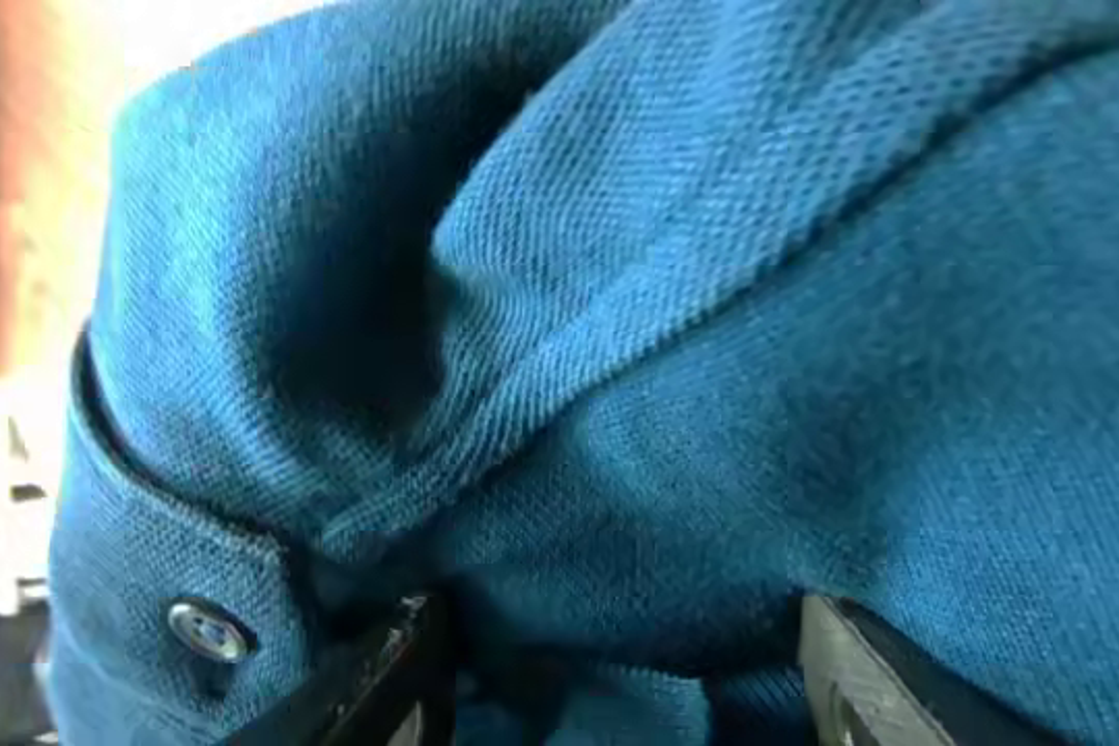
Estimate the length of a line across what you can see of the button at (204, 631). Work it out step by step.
True size ≈ 1.2 cm
Edges: (169, 614), (248, 653)
Size in pixels = √((248 - 169)² + (653 - 614)²) = 88 px
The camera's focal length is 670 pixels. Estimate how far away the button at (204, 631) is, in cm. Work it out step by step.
Depth = focal length × true size / size in pixels = 670 × 1.2 / 88 = 9.1 cm
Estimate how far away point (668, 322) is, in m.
0.068
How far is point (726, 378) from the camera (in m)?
0.070
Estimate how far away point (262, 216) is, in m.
0.071
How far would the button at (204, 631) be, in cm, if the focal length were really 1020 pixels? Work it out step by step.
Depth = focal length × true size / size in pixels = 1020 × 1.2 / 88 = 13.9 cm
